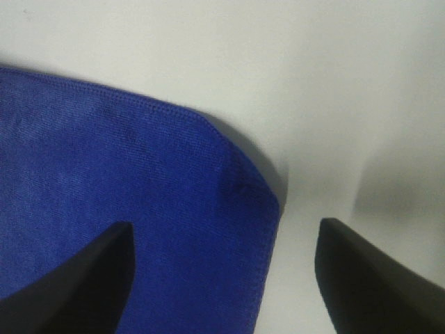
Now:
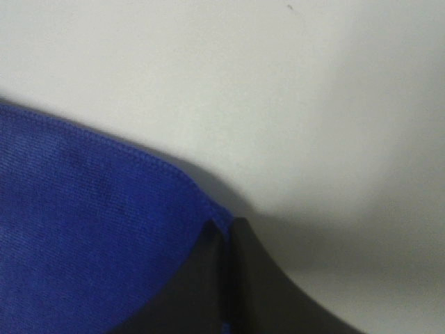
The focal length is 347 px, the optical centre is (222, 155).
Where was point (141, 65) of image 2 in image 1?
[162, 36]
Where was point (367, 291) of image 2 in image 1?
[345, 197]
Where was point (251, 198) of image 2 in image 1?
[251, 133]
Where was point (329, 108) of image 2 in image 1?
[306, 53]
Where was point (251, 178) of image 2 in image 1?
[250, 117]
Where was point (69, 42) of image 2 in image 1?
[108, 25]
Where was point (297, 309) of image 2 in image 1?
on the gripper
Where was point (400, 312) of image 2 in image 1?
[372, 212]
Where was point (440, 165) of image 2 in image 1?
[395, 89]
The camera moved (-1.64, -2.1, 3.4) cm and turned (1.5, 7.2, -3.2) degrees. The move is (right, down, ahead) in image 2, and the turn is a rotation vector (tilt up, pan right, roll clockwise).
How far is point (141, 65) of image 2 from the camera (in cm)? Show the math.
Same point in image 1: (162, 36)
Lens distortion: small
With the camera's turn undone = (162, 36) rotated by (-1.5, -7.2, 3.2) degrees = (123, 38)
Shift in y = 38 − 65 = -27 px
Pixels from centre = 38 − 155 = -117 px
Depth = (focal length × move down − pixels from centre × move ahead) ÷ shift = (347 × (-2.1) − (-117) × 3.4) ÷ (-27) = (-728.7 − (-397.8)) ÷ (-27) = -330.9 ÷ (-27) = 12.3 cm
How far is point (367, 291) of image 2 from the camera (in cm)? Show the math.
Same point in image 1: (345, 197)
Lens distortion: small
With the camera's turn undone = (345, 197) rotated by (-1.5, -7.2, 3.2) degrees = (295, 210)
Shift in y = 210 − 291 = -81 px
Pixels from centre = 210 − 155 = 55 px
Depth = (focal length × move down − pixels from centre × move ahead) ÷ shift = (347 × (-2.1) − 55 × 3.4) ÷ (-81) = (-728.7 − 187) ÷ (-81) = -915.7 ÷ (-81) = 11.3 cm
